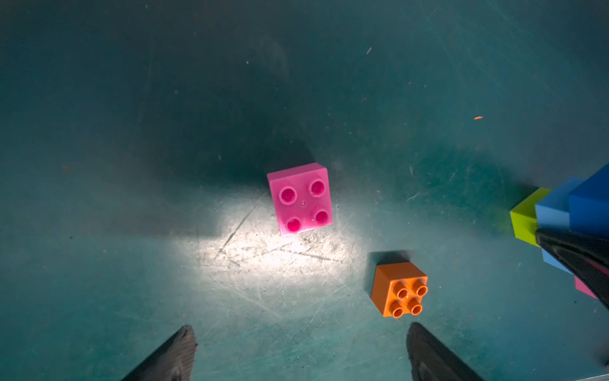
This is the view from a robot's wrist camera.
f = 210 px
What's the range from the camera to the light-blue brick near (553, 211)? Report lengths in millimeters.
149 mm
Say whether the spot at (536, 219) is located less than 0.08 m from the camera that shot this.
no
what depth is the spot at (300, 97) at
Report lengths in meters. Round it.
0.12 m
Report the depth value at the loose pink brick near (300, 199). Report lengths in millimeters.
113 mm
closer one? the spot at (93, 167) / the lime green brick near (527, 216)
the spot at (93, 167)
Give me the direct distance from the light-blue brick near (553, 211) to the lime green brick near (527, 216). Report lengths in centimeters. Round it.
2 cm
